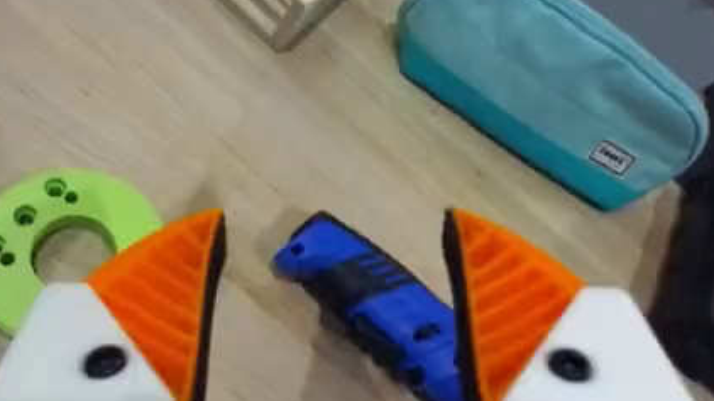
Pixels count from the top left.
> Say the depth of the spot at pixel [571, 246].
46.0 centimetres
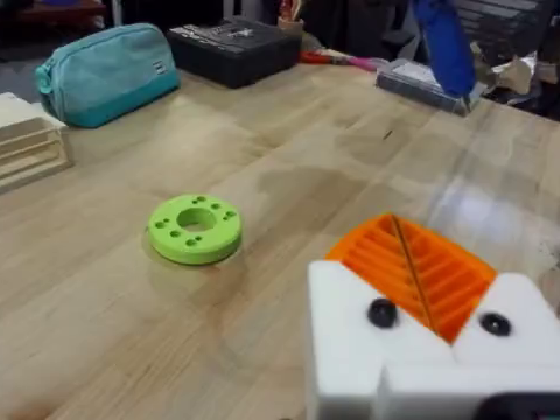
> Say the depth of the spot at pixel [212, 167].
53.0 centimetres
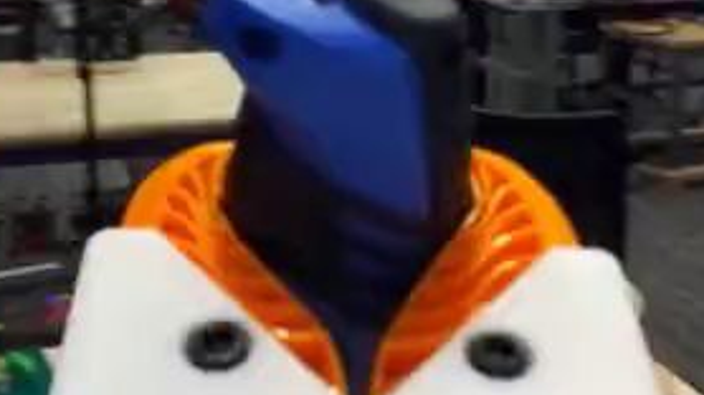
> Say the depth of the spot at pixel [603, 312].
14.9 centimetres
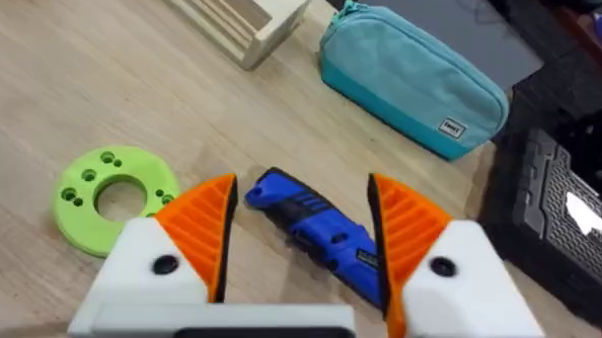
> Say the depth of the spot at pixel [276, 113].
39.1 centimetres
